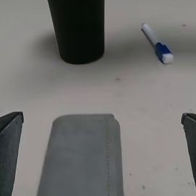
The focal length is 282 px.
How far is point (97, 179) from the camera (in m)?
0.193
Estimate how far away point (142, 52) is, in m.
0.384
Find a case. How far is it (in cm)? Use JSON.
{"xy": [82, 176], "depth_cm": 19.6}
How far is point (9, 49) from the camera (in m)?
0.431
